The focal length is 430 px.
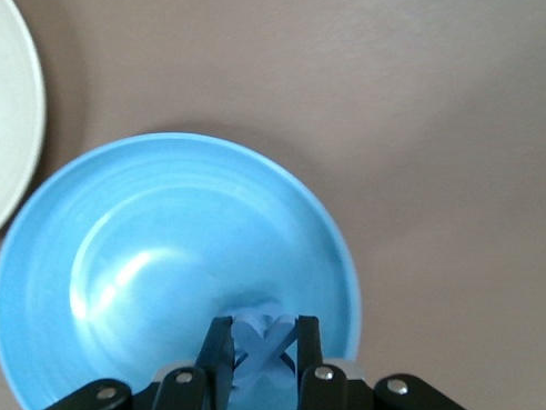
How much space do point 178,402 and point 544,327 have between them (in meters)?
0.25

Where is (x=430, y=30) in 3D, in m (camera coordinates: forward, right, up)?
(0.240, 0.091, 0.101)

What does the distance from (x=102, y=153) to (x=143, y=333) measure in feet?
0.36

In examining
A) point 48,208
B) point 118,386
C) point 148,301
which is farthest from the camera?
point 148,301

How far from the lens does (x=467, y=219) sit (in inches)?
9.97

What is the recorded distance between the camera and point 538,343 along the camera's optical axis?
26.3cm

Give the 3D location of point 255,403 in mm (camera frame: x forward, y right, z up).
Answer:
(259, -10, -117)

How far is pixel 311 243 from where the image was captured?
0.25 meters

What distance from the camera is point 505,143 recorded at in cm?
24.7

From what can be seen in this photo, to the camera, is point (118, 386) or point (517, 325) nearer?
point (118, 386)

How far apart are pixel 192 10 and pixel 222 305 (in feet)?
0.56

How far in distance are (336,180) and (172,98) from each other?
10.7 cm

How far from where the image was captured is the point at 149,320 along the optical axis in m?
0.26

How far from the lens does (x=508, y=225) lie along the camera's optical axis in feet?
0.83

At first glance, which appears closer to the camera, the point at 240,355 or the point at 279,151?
the point at 240,355

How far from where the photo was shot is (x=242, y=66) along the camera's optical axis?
0.805 ft

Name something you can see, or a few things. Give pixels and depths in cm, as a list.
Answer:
- blue letter (263, 348): 15.9 cm

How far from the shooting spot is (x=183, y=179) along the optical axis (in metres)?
0.25
